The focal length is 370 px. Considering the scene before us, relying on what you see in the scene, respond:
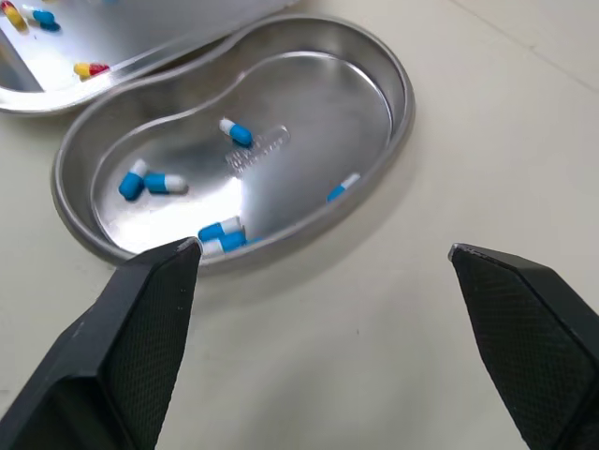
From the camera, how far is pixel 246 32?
7.89 inches

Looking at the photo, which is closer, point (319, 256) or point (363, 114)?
point (319, 256)

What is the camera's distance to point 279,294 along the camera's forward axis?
157 mm

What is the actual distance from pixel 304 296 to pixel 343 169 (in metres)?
0.070

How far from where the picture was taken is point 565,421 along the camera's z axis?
0.061 m

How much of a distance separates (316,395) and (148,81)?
0.166m

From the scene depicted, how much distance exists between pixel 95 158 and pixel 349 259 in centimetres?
13.2

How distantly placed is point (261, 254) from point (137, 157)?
3.62 inches

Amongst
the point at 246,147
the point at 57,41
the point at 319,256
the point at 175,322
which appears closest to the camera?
the point at 175,322

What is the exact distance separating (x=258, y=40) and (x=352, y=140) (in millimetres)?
80

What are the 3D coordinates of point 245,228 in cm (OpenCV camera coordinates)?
(-2.4, 0.0, 17.0)

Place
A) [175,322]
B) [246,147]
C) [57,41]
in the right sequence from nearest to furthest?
[175,322] < [246,147] < [57,41]

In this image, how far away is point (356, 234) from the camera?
0.171 metres

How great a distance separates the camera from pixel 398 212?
6.95 inches

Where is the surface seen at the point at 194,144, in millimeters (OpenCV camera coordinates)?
(-54, -44, 194)

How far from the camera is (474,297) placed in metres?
0.090

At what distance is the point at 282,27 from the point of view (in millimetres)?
209

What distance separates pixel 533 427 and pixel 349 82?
0.194 meters

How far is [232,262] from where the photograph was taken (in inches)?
5.64

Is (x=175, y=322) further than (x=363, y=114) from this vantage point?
No

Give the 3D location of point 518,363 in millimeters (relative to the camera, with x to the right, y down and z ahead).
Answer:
(45, 27, 73)

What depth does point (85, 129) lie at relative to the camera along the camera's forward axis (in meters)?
0.171

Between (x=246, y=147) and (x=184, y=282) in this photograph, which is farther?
(x=246, y=147)
